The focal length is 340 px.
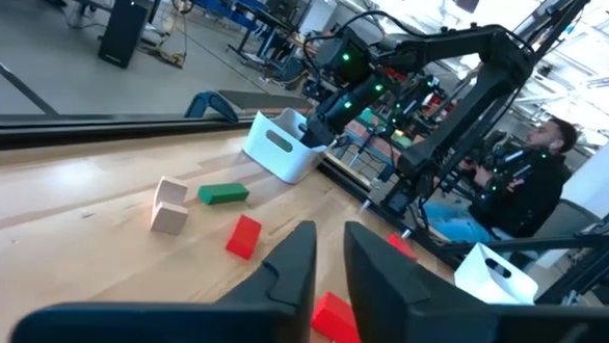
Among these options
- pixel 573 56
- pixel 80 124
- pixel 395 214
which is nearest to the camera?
pixel 80 124

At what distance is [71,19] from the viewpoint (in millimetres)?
3493

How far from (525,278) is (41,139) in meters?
0.828

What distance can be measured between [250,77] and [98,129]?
204.61 inches

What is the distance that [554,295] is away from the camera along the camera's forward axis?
662mm

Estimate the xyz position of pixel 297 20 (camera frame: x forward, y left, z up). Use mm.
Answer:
(4603, 92, 2047)

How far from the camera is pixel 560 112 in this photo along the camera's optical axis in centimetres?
405.4

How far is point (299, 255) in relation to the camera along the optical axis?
0.259 ft

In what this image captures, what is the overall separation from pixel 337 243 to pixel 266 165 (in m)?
0.202

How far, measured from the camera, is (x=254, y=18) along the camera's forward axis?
5.115m

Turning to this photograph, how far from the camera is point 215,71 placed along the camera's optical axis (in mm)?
4870

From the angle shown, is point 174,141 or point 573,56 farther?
point 573,56

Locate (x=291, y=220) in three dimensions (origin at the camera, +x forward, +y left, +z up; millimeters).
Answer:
(521, 20, -77)

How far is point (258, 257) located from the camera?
0.401 m

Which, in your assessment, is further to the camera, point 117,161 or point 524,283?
point 524,283

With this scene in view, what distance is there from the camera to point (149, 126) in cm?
49.0

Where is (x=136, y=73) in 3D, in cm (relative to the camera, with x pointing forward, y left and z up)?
(327.5, 163.1, 95.2)

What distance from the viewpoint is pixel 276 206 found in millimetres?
535

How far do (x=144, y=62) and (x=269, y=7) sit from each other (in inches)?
75.23

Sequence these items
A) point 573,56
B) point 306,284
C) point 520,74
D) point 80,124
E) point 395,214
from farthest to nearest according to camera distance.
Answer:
point 573,56
point 395,214
point 520,74
point 80,124
point 306,284

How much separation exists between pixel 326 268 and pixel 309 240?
390 mm

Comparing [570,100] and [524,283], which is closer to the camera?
[524,283]

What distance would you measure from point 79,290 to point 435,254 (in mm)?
672
